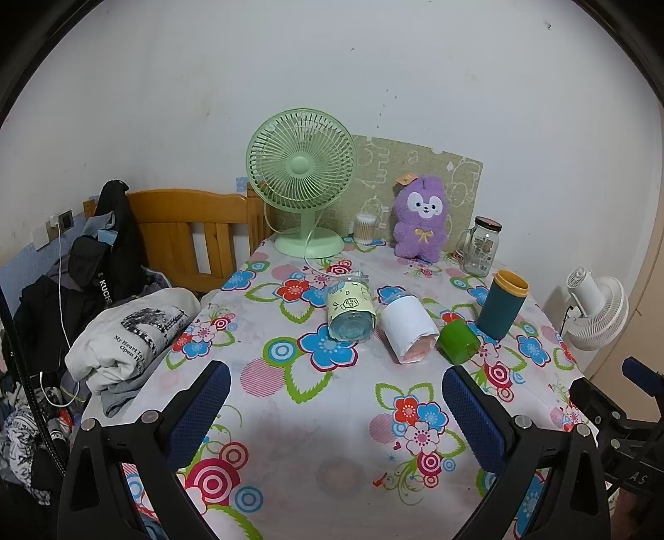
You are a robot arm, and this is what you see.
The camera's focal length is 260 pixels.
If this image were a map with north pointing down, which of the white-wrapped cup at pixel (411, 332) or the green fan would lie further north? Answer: the white-wrapped cup
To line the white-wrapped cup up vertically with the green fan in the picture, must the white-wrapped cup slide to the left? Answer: yes
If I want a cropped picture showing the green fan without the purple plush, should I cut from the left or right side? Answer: right
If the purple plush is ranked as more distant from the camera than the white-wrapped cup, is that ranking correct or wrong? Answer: correct
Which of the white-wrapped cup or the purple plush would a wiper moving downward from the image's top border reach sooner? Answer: the purple plush
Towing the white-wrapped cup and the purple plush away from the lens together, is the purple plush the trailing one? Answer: no
